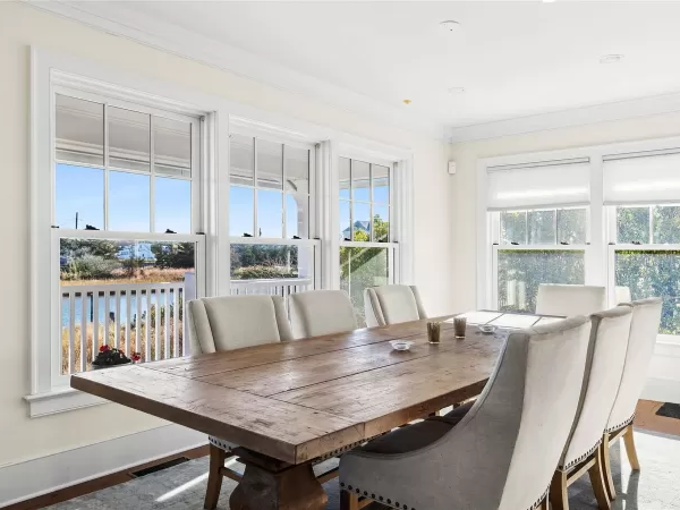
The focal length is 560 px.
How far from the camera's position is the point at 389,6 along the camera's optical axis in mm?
3052

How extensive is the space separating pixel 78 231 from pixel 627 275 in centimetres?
444

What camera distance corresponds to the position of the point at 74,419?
2.97m

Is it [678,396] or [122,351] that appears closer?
[122,351]

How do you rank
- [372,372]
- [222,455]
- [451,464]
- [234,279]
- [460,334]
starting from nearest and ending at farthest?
[451,464] → [372,372] → [222,455] → [460,334] → [234,279]

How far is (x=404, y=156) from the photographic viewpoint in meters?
5.31

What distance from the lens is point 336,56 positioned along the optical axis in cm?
379

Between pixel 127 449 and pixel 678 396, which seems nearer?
pixel 127 449

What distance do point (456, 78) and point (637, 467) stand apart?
2.89 meters

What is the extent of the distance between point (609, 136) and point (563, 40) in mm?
1839

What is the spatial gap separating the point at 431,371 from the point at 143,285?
2072 mm

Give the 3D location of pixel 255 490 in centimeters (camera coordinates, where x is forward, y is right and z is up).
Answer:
(165, -25, -70)

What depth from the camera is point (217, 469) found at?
2.54m

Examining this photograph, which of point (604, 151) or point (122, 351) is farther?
point (604, 151)

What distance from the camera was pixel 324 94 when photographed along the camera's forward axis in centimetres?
441

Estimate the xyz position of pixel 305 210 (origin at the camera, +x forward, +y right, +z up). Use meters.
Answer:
(4.50, -0.28, 0.36)

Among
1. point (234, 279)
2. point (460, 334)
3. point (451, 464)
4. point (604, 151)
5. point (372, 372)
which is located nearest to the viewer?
point (451, 464)

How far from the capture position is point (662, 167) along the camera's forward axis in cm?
471

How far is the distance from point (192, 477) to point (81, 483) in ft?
1.85

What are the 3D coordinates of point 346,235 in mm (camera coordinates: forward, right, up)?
(4933, 56, 175)

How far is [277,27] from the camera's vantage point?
3.33 meters

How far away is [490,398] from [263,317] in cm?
164

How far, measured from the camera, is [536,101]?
4.85m
